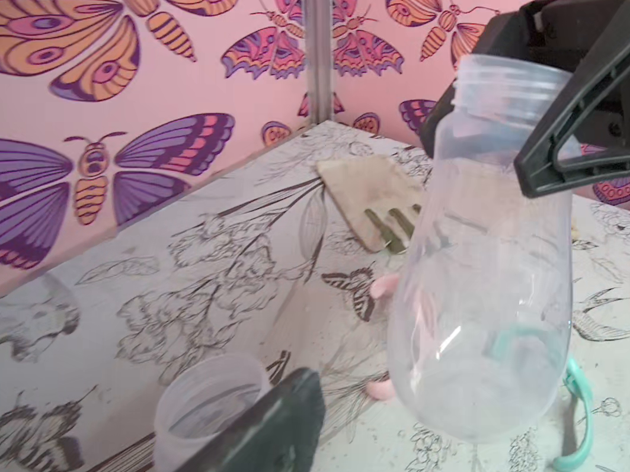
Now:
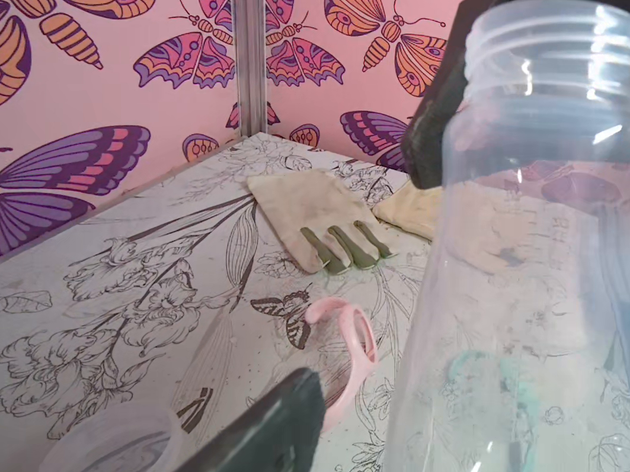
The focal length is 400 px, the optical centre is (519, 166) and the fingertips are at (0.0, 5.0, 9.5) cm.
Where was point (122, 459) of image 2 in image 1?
[220, 405]
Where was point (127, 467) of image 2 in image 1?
[223, 413]
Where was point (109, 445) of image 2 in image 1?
[208, 392]
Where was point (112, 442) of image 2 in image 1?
[211, 390]
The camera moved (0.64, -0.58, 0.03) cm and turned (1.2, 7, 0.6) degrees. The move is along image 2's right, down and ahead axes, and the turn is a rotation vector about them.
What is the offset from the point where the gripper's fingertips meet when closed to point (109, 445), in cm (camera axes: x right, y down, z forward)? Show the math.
In image 1: (208, 392)
Lens distortion: small, but non-square pixels can throw off triangulation
Estimated depth ≈ 20.1 cm
Right of the camera ≈ -20.7 cm
Down from the camera ≈ 13.2 cm
From the fingertips = (right, down, depth) − fingertips = (-20.7, 13.2, 20.1) − (0.0, 5.0, 9.5) = (-20.7, 8.2, 10.6) cm
If I closed now, would that point be between the fingertips? no
